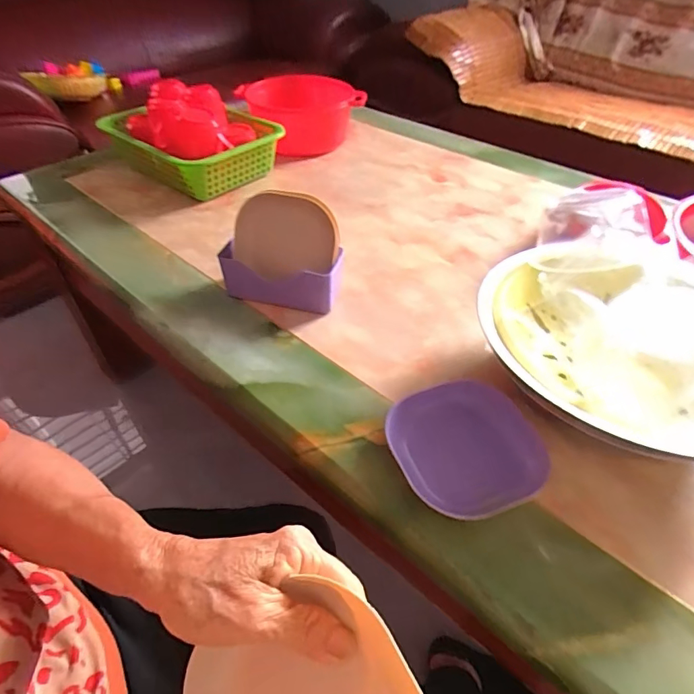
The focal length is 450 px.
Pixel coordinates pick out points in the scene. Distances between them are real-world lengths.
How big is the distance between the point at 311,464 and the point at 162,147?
61.4 cm

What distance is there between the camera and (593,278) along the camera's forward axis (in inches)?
17.39

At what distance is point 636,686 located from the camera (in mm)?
294

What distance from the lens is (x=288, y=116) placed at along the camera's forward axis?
84.6 centimetres

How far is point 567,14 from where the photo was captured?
156.6cm

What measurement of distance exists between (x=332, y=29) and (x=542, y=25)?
0.758 meters

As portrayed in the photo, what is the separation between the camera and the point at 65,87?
126.6 centimetres

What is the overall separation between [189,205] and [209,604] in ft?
2.274

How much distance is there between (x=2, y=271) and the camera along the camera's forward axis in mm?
1118

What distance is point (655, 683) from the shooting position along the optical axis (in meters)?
0.296

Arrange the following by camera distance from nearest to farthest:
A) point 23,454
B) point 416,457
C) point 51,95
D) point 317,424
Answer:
point 23,454, point 416,457, point 317,424, point 51,95

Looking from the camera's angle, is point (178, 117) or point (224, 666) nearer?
point (224, 666)

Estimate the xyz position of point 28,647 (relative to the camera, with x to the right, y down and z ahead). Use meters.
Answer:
(-0.186, 0.176, 0.263)

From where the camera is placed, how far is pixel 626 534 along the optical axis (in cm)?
37.3

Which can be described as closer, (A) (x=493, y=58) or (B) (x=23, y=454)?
(B) (x=23, y=454)

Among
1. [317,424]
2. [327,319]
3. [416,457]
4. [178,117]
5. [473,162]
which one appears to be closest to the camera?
[416,457]

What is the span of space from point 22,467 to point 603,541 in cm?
43.5

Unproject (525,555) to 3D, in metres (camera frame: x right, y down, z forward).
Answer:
(0.136, 0.159, 0.342)

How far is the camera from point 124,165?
82.6 centimetres

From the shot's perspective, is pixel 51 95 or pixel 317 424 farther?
pixel 51 95

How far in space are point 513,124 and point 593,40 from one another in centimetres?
51.9

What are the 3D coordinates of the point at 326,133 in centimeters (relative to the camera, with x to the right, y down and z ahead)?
(-4.2, -43.7, 92.2)

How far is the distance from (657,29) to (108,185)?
171.2 cm
